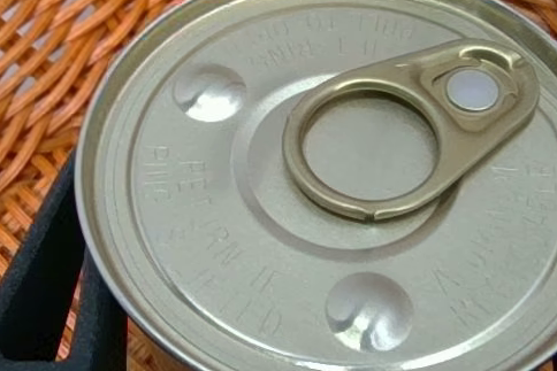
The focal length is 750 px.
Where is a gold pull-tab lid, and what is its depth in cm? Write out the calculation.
Position in the image: (463, 80)
Endpoints: (287, 166), (538, 98)
Size in pixels = √((538 - 287)² + (166 - 98)²) = 260 px
Real size ≈ 3.4 cm
Depth = focal length · real size / size in pixels = 750 · 3.4 / 260 = 9.8 cm
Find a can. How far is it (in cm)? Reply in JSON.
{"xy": [355, 167], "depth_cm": 9.1}
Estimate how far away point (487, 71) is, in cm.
9.7
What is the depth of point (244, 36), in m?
0.104
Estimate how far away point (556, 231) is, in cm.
8.9
